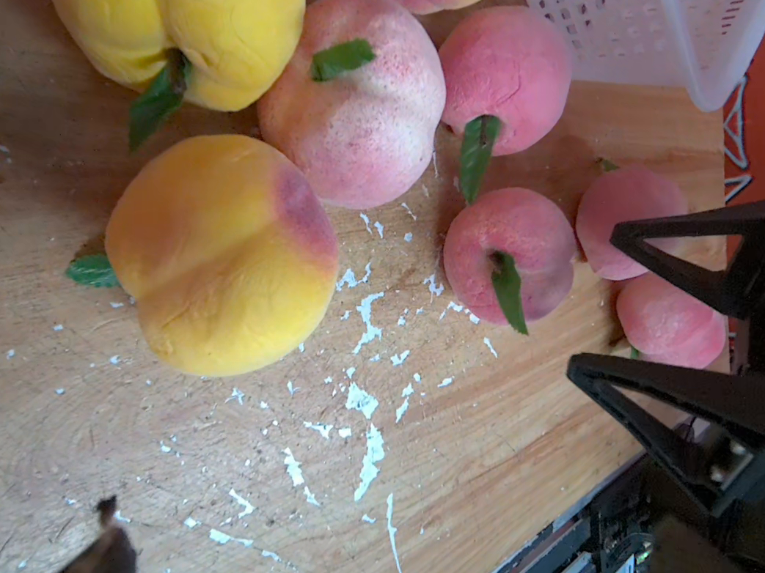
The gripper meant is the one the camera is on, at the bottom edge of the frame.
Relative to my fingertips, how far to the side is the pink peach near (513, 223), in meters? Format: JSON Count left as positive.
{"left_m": -0.075}
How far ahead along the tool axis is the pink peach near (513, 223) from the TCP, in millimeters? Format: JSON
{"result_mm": 189}
